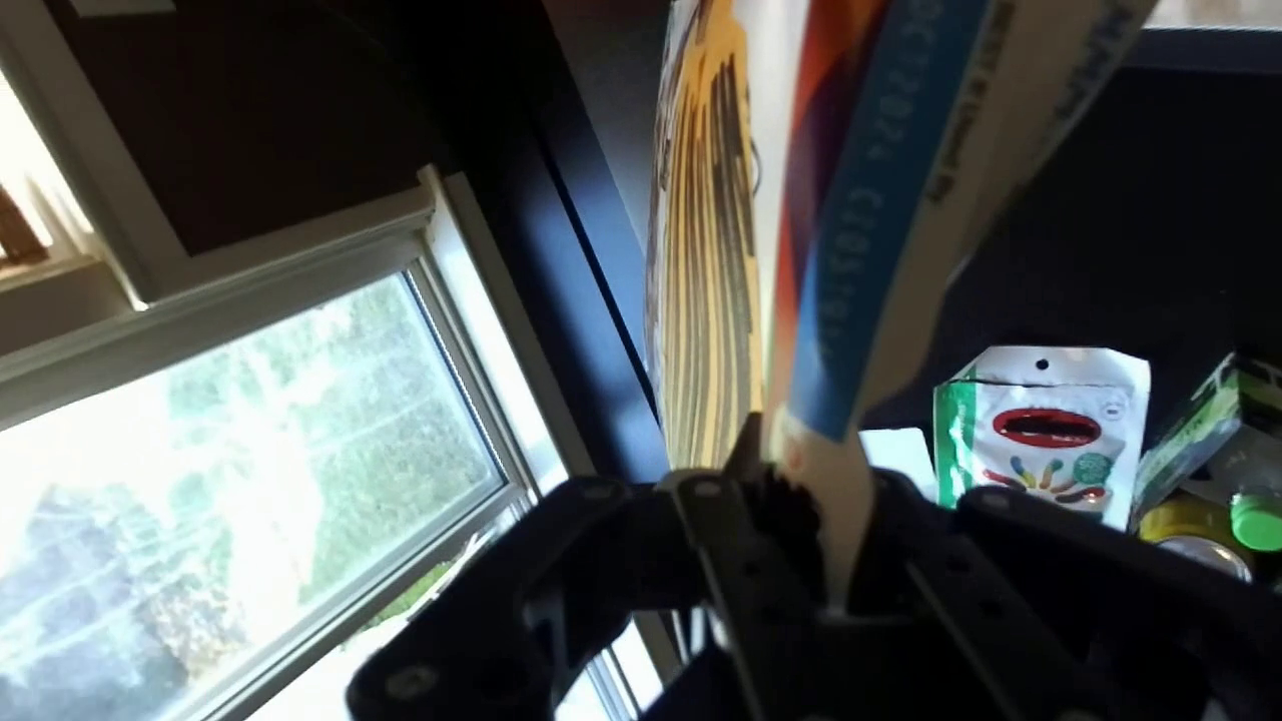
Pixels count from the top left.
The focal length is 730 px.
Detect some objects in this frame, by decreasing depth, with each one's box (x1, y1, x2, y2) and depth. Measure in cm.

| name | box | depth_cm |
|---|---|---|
| window | [0, 173, 652, 721] | 111.3 |
| window | [0, 72, 94, 274] | 84.4 |
| yellow can | [1139, 494, 1252, 583] | 49.8 |
| green box | [1130, 352, 1282, 529] | 44.6 |

